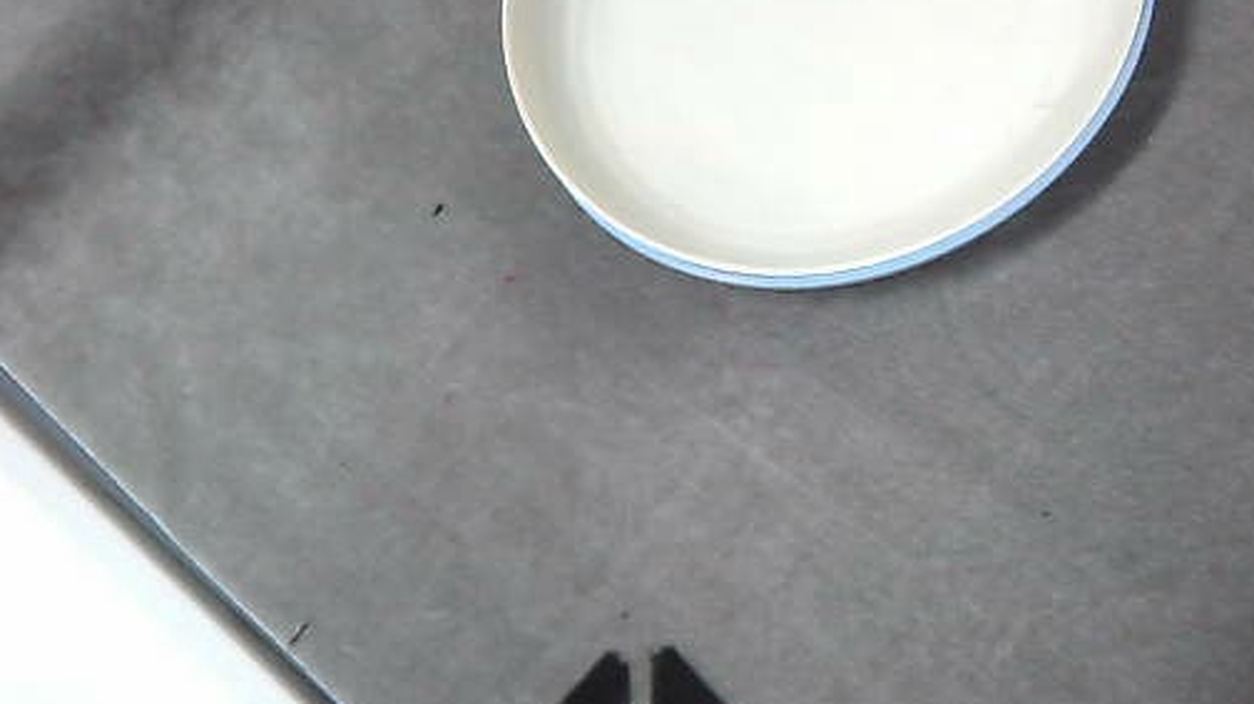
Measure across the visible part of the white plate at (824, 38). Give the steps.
True size ≈ 20.1 cm
Edge pixels: (506, 58), (1138, 58)
Apparent size = 1138 - 506 = 632 px
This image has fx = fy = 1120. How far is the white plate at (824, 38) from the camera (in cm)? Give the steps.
Distance = focal length * true size / apparent size = 1120 * 20.1 / 632 = 35.6 cm
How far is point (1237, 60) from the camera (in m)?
0.34
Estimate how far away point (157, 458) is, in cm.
41.3
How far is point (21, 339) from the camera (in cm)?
45.0
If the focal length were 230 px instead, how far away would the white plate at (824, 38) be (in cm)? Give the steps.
Distance = focal length * true size / apparent size = 230 * 20.1 / 632 = 7.3 cm
